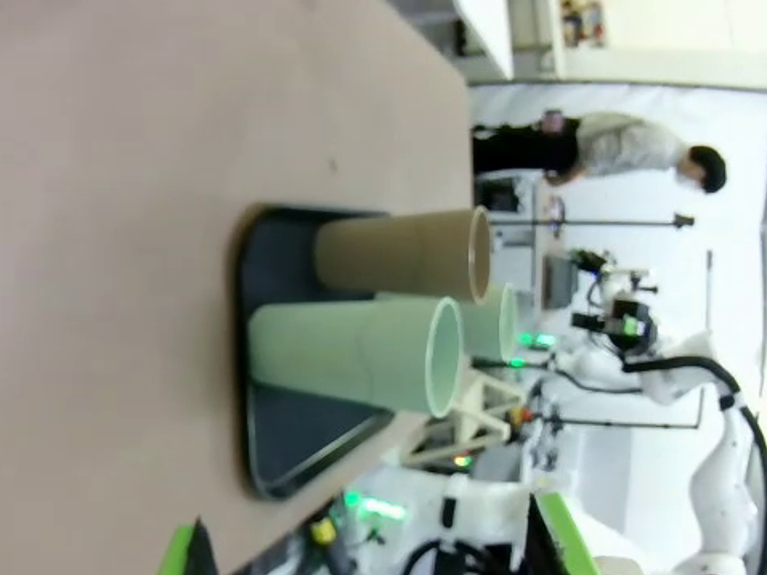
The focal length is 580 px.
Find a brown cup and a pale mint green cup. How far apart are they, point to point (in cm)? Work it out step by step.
Brown cup: pixel (430, 254), depth ≈ 48.9 cm
Pale mint green cup: pixel (374, 352), depth ≈ 40.6 cm
Gap across the image ≈ 9.4 cm
Depth gap = 48.9 - 40.6 = 8.3 cm
Distance = √(gap across the image² + depth gap²) = √(9.4² + 8.3²) = 12.5 cm
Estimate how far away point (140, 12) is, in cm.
34.7
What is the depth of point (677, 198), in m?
3.200
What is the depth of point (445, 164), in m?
0.939
